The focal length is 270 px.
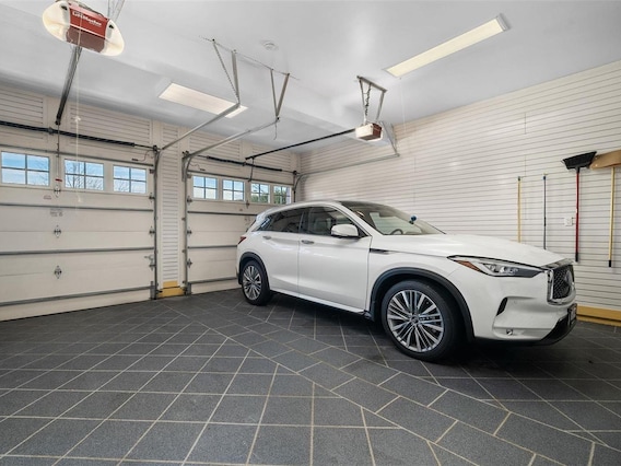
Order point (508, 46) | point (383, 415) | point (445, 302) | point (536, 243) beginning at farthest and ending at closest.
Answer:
point (536, 243) > point (508, 46) > point (445, 302) > point (383, 415)

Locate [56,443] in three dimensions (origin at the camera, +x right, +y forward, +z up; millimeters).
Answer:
(-1506, 1518, -1244)

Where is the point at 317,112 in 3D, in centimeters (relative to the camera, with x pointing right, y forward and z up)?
(11, 476, 211)

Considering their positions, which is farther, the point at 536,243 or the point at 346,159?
the point at 346,159

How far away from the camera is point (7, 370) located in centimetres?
237

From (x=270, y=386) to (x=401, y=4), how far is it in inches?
154

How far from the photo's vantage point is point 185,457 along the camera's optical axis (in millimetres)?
1459

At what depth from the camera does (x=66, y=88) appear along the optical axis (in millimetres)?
3546

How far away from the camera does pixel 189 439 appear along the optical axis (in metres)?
1.60

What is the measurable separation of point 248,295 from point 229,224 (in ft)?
7.71

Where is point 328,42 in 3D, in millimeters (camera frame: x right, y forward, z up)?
(210, 3383, 2369)

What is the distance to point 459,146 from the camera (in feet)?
17.5

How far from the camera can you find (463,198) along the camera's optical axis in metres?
5.29

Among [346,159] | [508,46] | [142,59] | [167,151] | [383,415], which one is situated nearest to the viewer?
[383,415]

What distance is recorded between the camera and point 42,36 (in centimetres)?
301

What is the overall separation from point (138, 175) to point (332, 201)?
4.14 metres

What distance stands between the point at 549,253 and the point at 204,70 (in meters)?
4.35

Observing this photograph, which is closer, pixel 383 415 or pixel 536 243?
pixel 383 415

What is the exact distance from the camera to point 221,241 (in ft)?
20.8

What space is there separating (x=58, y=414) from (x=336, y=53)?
4556mm

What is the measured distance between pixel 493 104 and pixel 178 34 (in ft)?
16.8

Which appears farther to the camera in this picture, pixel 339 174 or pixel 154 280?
pixel 339 174

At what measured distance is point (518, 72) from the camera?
166 inches
